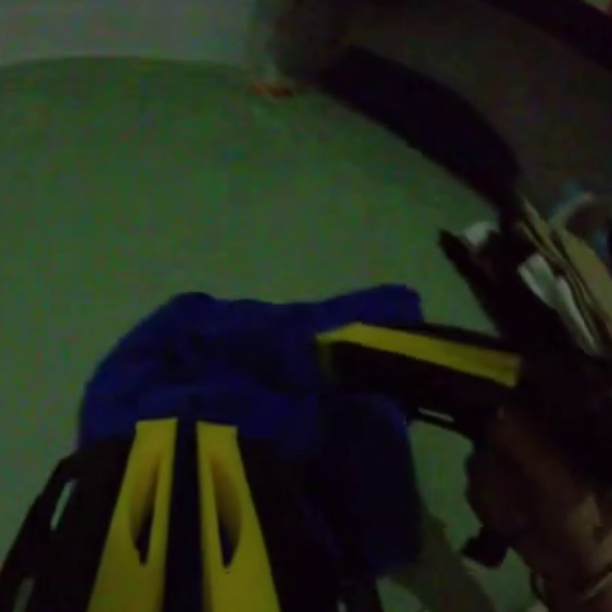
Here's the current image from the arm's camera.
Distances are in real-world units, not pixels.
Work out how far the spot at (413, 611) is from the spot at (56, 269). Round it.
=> 42 centimetres
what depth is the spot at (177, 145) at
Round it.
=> 59 centimetres
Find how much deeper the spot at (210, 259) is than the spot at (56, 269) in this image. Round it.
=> 9 centimetres
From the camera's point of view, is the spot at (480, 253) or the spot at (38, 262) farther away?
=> the spot at (480, 253)
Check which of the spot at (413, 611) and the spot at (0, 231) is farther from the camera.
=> the spot at (0, 231)
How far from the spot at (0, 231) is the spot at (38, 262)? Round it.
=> 7 centimetres
